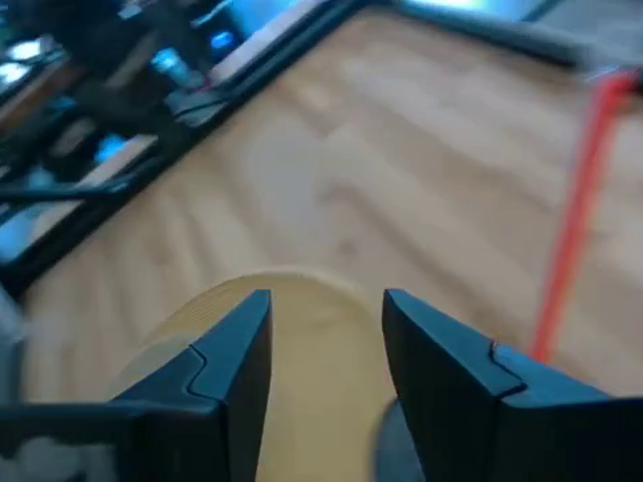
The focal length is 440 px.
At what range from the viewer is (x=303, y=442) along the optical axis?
1.152 feet

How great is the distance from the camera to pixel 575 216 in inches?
14.16

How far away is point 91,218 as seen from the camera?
68.1 cm

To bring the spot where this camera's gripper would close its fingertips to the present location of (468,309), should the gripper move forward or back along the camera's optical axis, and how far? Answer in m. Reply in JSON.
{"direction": "forward", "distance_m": 0.246}

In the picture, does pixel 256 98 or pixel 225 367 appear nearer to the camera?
pixel 225 367

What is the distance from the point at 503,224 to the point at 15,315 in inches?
26.53

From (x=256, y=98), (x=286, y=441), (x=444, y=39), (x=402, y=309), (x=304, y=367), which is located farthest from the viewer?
(x=256, y=98)

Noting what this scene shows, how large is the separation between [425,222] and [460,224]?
32mm

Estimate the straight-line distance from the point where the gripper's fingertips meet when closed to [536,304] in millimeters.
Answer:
276

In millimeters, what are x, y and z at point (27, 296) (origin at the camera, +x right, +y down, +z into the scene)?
(-472, 90, 670)

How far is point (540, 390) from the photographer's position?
6.3cm

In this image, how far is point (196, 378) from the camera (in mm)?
62

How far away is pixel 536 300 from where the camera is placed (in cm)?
33.7

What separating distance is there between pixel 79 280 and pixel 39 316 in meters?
0.081

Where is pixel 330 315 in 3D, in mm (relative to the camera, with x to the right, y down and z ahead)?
(7, 69, 406)

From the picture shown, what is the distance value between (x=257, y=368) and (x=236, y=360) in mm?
11

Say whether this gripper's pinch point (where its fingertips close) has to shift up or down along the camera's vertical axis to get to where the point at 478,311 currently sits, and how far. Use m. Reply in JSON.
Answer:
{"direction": "down", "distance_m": 0.037}

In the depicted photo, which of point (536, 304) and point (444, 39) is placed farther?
point (444, 39)

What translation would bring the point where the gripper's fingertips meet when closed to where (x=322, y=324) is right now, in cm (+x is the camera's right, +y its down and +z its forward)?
(-0.4, 5.9, 29.5)

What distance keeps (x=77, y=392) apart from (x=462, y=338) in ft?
1.798

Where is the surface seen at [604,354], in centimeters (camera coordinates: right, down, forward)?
(18.8, 7.5, 30.0)

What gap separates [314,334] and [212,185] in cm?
30.0

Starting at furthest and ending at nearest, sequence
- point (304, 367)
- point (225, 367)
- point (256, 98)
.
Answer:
point (256, 98)
point (304, 367)
point (225, 367)

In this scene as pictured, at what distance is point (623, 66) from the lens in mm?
404

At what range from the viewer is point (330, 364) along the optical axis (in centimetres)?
37.9

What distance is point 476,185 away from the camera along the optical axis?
1.366ft

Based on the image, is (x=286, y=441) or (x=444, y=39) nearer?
(x=286, y=441)
